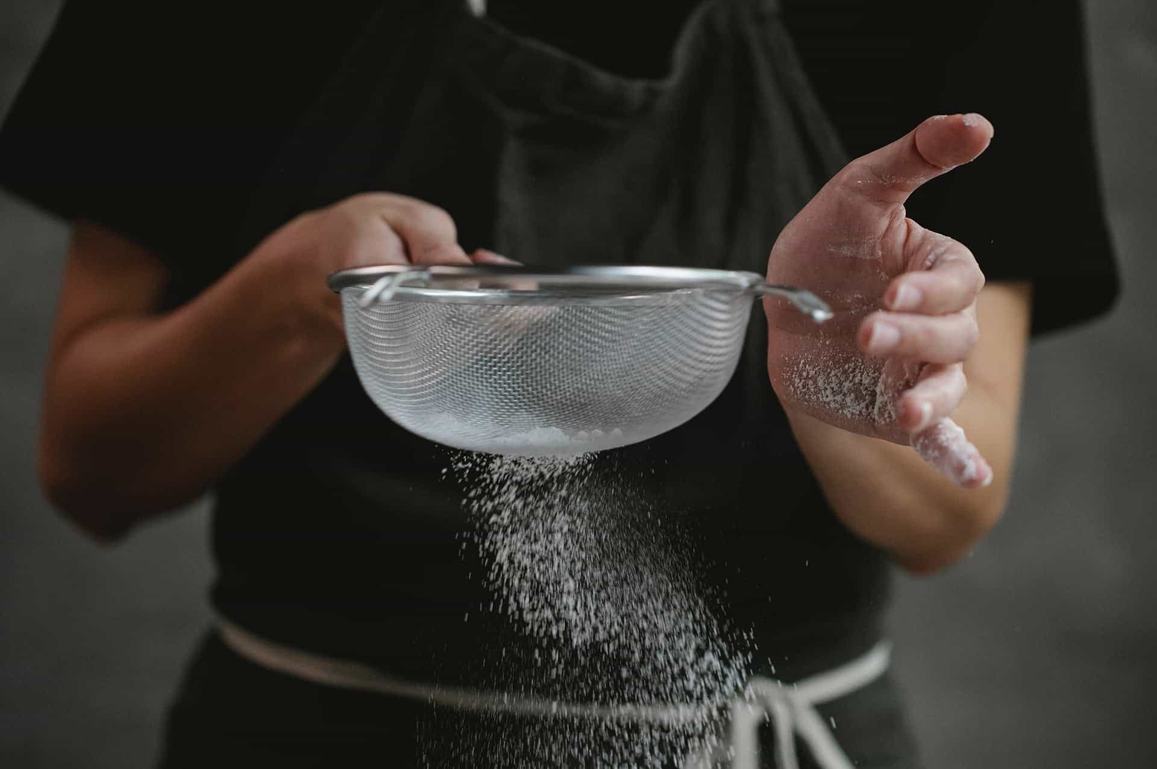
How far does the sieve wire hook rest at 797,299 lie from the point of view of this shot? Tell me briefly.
Maybe 23.0 inches.

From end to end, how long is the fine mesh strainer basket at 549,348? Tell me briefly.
9.6 inches end to end.

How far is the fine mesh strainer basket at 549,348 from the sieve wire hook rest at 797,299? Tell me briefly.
Around 6.0 inches, point to point.

